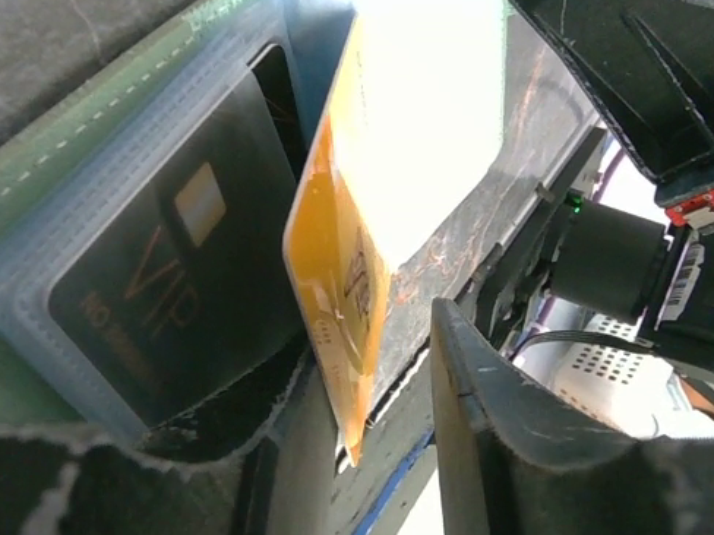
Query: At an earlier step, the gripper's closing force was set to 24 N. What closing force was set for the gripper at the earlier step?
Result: It was 24 N.
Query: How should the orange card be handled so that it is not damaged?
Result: It should be held with light, even pressure so that it does not bend or crease.
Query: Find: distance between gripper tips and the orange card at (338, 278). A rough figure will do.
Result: Approximately 4cm.
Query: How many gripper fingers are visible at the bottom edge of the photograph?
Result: Two gripper fingers are visible.
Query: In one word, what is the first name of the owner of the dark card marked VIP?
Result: The owner's first name cannot be determined from the photograph.
